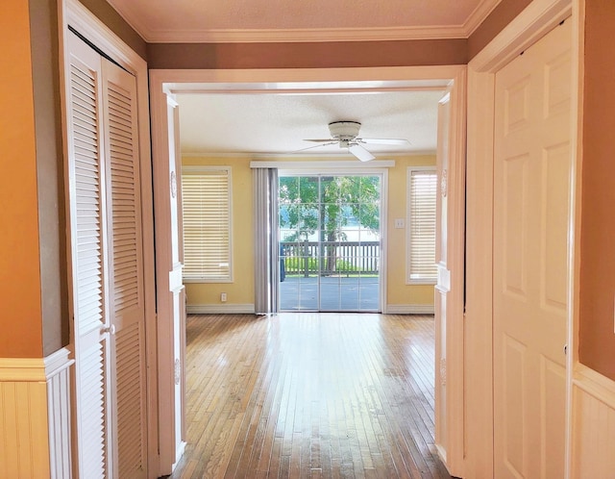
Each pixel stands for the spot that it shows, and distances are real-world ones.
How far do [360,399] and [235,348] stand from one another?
1794mm

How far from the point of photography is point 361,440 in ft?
8.18

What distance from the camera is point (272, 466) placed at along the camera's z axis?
2229 millimetres

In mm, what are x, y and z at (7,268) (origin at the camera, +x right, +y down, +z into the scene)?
(-979, 96, 1210)

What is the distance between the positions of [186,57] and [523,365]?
7.62ft

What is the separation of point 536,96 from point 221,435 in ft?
8.84

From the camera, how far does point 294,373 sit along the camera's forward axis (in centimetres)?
359

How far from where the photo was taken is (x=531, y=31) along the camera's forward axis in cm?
149

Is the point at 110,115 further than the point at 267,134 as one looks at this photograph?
No

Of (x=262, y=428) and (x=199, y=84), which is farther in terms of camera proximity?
(x=262, y=428)

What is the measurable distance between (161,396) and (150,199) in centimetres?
112

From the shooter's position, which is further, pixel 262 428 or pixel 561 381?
pixel 262 428

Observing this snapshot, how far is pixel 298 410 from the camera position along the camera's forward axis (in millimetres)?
2887

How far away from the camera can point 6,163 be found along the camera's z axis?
1.20 metres

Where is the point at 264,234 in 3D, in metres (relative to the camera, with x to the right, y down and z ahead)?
(-0.66, -0.08, 5.71)

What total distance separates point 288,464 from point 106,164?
1.96m

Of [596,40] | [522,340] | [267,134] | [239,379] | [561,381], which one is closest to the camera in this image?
[596,40]

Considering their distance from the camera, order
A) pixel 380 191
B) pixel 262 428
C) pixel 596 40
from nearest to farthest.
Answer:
1. pixel 596 40
2. pixel 262 428
3. pixel 380 191

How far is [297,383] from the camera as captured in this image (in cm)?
337

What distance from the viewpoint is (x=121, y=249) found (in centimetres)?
184

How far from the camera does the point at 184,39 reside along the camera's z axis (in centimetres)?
203

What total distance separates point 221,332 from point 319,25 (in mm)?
4018

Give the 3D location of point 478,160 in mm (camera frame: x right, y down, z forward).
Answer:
(907, -422, 1975)
